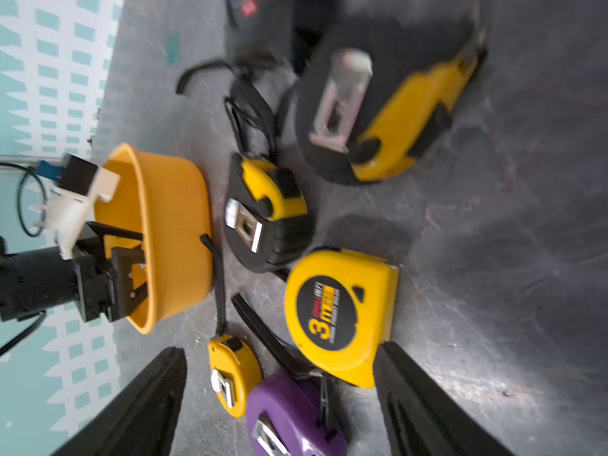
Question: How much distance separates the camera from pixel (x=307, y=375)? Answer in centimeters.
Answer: 17.5 centimeters

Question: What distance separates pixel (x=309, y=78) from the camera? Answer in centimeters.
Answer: 11.6 centimeters

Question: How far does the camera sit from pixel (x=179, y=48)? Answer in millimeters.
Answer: 261 millimeters

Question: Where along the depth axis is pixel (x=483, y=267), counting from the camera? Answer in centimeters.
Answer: 11.0 centimeters

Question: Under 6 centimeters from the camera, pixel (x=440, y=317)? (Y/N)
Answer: N

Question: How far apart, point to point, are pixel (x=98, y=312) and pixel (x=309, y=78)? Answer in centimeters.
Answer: 29.2 centimeters

